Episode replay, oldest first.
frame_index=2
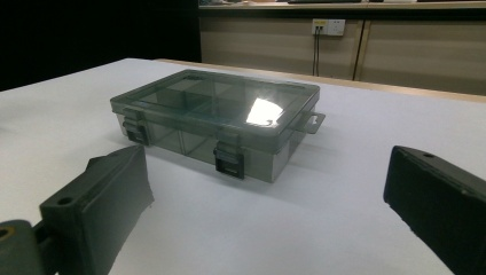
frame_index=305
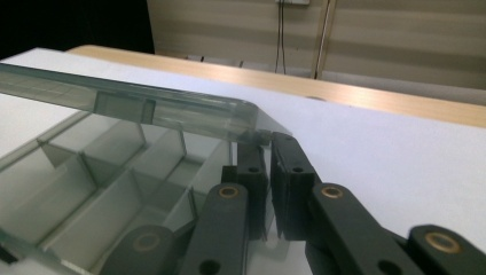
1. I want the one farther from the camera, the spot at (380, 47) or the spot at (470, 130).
spot at (380, 47)
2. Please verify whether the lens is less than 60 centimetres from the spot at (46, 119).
Yes
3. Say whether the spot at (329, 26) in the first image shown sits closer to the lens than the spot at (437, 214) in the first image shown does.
No
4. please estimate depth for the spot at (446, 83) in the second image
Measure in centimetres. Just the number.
122.9
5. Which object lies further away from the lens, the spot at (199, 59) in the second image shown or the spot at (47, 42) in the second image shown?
spot at (199, 59) in the second image shown
